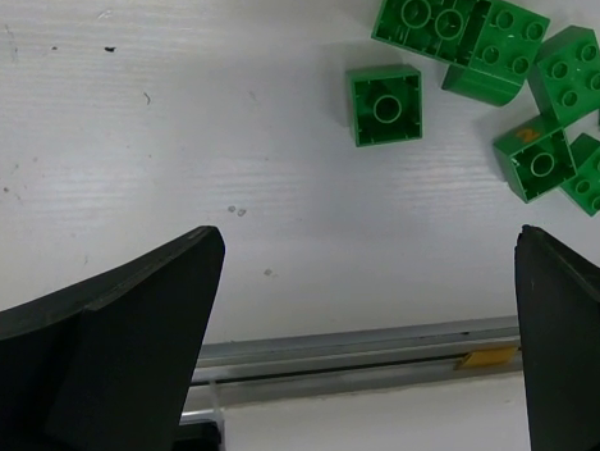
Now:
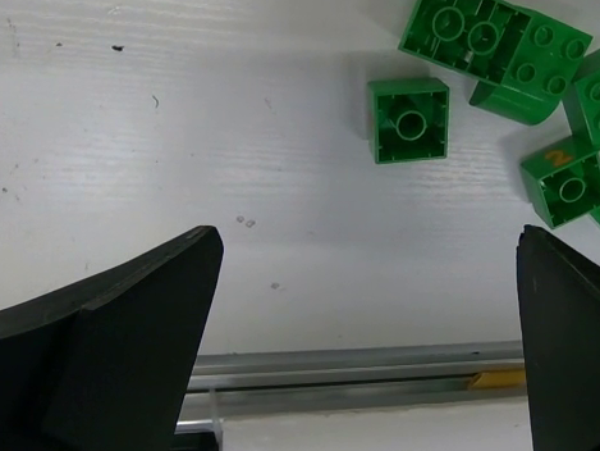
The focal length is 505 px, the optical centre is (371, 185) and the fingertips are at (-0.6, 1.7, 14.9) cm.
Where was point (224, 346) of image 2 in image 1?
[221, 335]
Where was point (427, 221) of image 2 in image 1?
[409, 203]
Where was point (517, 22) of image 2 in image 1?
[479, 8]
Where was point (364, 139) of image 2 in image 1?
[345, 126]
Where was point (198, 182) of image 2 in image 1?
[190, 175]
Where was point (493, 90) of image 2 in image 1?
[461, 73]
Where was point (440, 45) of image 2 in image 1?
[410, 33]
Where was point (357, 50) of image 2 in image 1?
[333, 42]
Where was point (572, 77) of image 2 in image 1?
[534, 58]
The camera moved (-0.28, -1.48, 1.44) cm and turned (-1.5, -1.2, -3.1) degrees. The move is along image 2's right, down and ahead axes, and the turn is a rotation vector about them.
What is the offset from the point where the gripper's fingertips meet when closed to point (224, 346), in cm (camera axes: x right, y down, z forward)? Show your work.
Same point in image 1: (221, 335)
Lens distortion: small
Corrected for the turn = (221, 335) rotated by (1.5, 1.2, 3.1) degrees = (226, 312)
Disparity in y = 312 − 346 = -34 px
Pixels from centre = 312 − 185 = 127 px
Depth = (focal length × move down − pixels from centre × move ahead) ÷ disparity = (505 × (-1.48) − 127 × 1.44) ÷ (-34) = (-747.4 − 182.88) ÷ (-34) = -930.28 ÷ (-34) = 27.4 cm
Right of the camera = (x − centre x) × depth ÷ focal length = (224 − 371) × 27.4 ÷ 505 = -8.0 cm
Down from the camera = (y − centre y) × depth ÷ focal length = (346 − 185) × 27.4 ÷ 505 = 8.7 cm
Offset = (right, down, depth) − fingertips = (-8.0, 8.7, 27.4) − (-0.6, 1.7, 14.9) = (-7.4, 7.0, 12.5) cm
Between the fingers? no
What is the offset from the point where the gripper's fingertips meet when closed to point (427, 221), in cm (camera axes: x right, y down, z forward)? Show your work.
Same point in image 1: (409, 203)
Lens distortion: small
Corrected for the turn = (409, 203) rotated by (1.5, 1.2, 3.1) degrees = (419, 192)
Disparity in y = 192 − 221 = -29 px
Pixels from centre = 192 − 185 = 7 px
Depth = (focal length × move down − pixels from centre × move ahead) ÷ disparity = (505 × (-1.48) − 7 × 1.44) ÷ (-29) = (-747.4 − 10.08) ÷ (-29) = -757.48 ÷ (-29) = 26.1 cm
Right of the camera = (x − centre x) × depth ÷ focal length = (427 − 371) × 26.1 ÷ 505 = 2.9 cm
Down from the camera = (y − centre y) × depth ÷ focal length = (221 − 185) × 26.1 ÷ 505 = 1.9 cm
Offset = (right, down, depth) − fingertips = (2.9, 1.9, 26.1) − (-0.6, 1.7, 14.9) = (3.5, 0.2, 11.2) cm
Between the fingers? no
